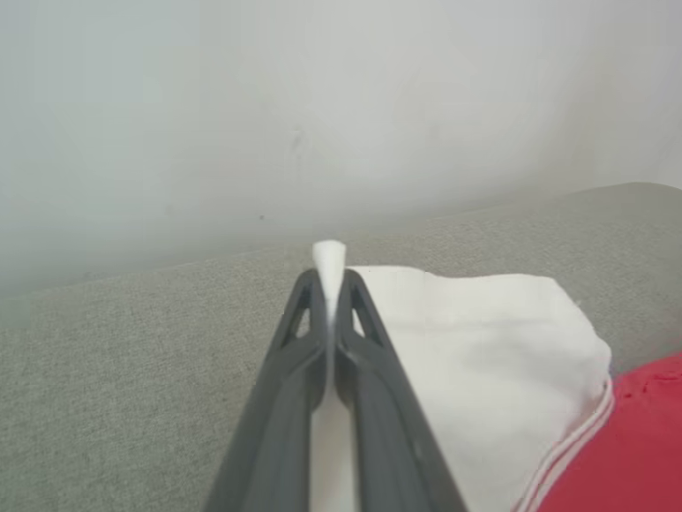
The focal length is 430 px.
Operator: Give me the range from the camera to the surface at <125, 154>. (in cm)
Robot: ~33.9cm
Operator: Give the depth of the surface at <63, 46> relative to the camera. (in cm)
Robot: ~27.5cm
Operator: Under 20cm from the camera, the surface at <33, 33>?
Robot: no
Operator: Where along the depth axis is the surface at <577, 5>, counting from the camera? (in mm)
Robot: ~496mm
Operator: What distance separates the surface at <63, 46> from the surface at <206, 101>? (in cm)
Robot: ~10.7cm
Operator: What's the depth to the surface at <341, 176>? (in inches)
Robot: ~18.6in
